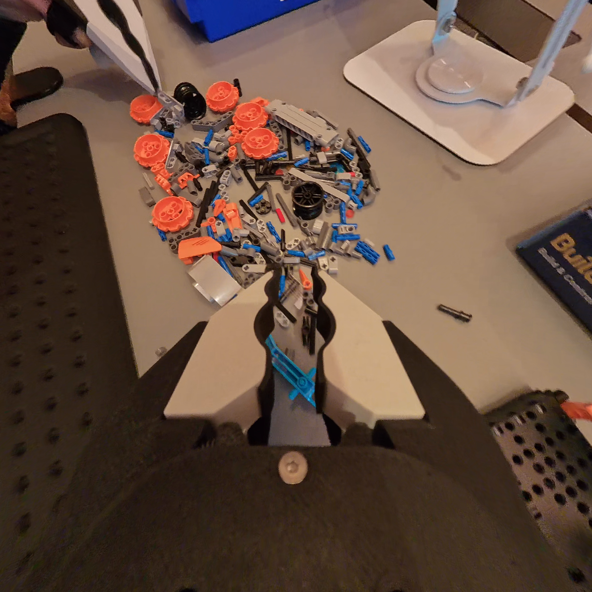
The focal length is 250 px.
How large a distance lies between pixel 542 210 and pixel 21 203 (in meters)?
0.501

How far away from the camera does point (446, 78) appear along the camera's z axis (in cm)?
28.6

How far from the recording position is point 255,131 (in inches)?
10.69

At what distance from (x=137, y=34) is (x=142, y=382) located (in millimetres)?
371

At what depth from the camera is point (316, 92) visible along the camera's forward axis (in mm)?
307

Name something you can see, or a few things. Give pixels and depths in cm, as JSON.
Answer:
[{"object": "table", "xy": [448, 224], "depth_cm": 23.4}]

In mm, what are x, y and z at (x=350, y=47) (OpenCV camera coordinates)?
(73, -334, 334)

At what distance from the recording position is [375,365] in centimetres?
7.6

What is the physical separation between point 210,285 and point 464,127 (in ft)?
1.032

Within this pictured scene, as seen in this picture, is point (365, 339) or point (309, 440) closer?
point (365, 339)

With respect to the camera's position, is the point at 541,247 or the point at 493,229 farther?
the point at 493,229

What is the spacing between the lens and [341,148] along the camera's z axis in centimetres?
26.7

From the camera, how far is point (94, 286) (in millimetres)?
213

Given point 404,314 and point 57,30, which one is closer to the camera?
point 404,314

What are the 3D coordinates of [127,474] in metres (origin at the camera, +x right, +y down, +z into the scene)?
(-0.035, 0.037, 0.052)

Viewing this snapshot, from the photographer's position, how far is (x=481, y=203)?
0.788 feet

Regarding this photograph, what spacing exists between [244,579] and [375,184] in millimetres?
273

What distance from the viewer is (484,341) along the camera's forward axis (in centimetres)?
19.7
